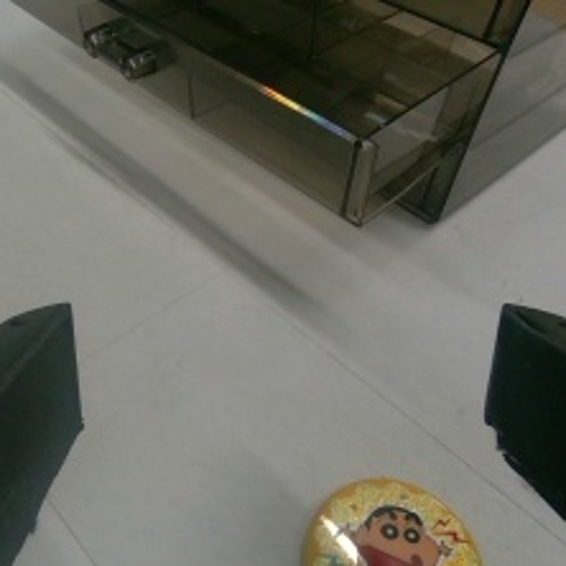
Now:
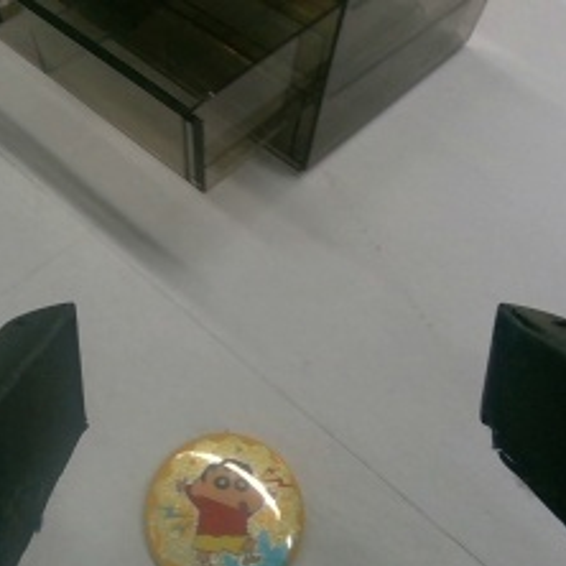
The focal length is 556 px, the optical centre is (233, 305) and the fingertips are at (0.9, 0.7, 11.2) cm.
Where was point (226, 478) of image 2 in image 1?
[393, 527]
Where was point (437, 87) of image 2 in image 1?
[555, 155]
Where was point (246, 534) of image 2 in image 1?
out of view
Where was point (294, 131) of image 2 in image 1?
[429, 183]
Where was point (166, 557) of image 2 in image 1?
out of view
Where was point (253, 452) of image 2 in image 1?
[420, 501]
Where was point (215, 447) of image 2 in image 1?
[377, 493]
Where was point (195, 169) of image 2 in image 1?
[360, 199]
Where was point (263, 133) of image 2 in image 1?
[399, 186]
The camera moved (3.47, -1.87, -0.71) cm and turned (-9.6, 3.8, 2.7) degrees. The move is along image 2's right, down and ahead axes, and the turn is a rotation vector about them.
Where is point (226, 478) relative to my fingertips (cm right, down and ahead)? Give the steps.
Same point in image 1: (393, 527)
Lens distortion: small
Corrected for the turn = (393, 527) rotated by (9.6, -3.8, -2.7) degrees = (354, 416)
Parallax in x = 354 - 226 = 128 px
Pixels from centre = 354 - 233 = 121 px
Depth = (focal length * move right - pixels from centre * move ahead) / parallax = (556 * 3.47 - 121 * (-0.71)) / 128 = (1929.32 - (-85.91)) / 128 = 2015.23 / 128 = 15.7 cm
Right of the camera = (x - centre x) * depth / focal length = (226 - 233) * 15.7 / 556 = -0.2 cm
Down from the camera = (y - centre y) * depth / focal length = (478 - 305) * 15.7 / 556 = 4.9 cm
From the fingertips = (right, down, depth) - fingertips = (-0.2, 4.9, 15.7) - (0.9, 0.7, 11.2) = (-1.1, 4.2, 4.5) cm
Between the fingers? no
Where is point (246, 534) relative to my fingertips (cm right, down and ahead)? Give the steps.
Same point in image 1: out of view, so can't triangulate
Depth by eye ~ 14.8 cm
Right of the camera = (x - centre x) * depth / focal length = (246 - 233) * 14.8 / 556 = 0.3 cm
Down from the camera = (y - centre y) * depth / focal length = (534 - 305) * 14.8 / 556 = 6.1 cm
From the fingertips = (right, down, depth) - fingertips = (0.3, 6.1, 14.8) - (0.9, 0.7, 11.2) = (-0.6, 5.4, 3.6) cm
Between the fingers? no
